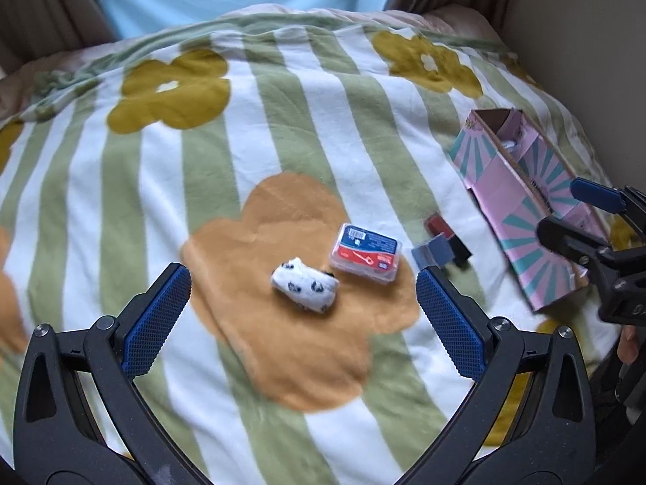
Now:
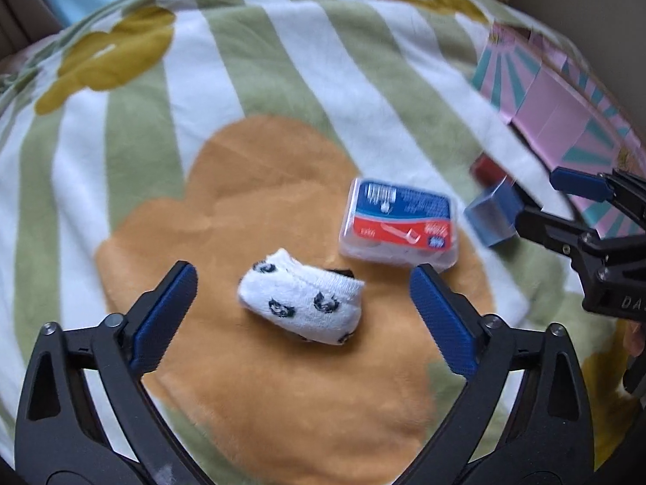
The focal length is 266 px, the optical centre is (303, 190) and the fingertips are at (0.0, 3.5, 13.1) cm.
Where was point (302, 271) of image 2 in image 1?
[307, 270]
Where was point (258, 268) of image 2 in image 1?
[284, 266]
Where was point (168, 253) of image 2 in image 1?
[227, 253]
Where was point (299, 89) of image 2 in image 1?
[318, 155]
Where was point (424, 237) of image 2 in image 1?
[376, 262]
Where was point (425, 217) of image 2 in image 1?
[379, 251]
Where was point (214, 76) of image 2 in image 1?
[262, 135]
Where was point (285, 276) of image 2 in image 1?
[298, 271]
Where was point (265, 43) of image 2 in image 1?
[299, 113]
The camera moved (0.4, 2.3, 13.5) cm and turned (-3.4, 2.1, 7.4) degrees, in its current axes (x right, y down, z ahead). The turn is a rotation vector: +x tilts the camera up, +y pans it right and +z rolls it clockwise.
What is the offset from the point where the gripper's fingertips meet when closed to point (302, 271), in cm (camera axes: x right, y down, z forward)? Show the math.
Same point in image 1: (307, 270)
Lens distortion: too large to triangulate
Depth by eye ~ 13.8 cm
Right of the camera = (x - centre x) * depth / focal length = (302 - 303) * 13.8 / 266 = -0.1 cm
Down from the camera = (y - centre y) * depth / focal length = (271 - 190) * 13.8 / 266 = 4.2 cm
From the fingertips = (right, down, depth) - fingertips = (-0.1, 4.2, 13.8) - (0.0, 3.5, 13.1) = (-0.1, 0.7, 0.7) cm
Between the fingers? maybe
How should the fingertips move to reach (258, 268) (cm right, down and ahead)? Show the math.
Same point in image 1: (284, 266)
Lens distortion: small
Corrected for the turn = (284, 266) rotated by (3.4, -2.1, -7.4) degrees = (283, 252)
Shift in x = 283 - 258 = 25 px
Pixels from centre = 283 - 303 = -20 px
Depth = (focal length * move right - pixels from centre * move ahead) / shift = (266 * 0.4 - (-20) * 13.5) / 25 = (106.4 - (-270)) / 25 = 376.4 / 25 = 15.1 cm
Right of the camera ~ -2.7 cm
Down from the camera ~ 4.6 cm
From the fingertips = (right, down, depth) - fingertips = (-2.7, 4.6, 15.1) - (0.0, 3.5, 13.1) = (-2.7, 1.1, 2.0) cm
Between the fingers? no
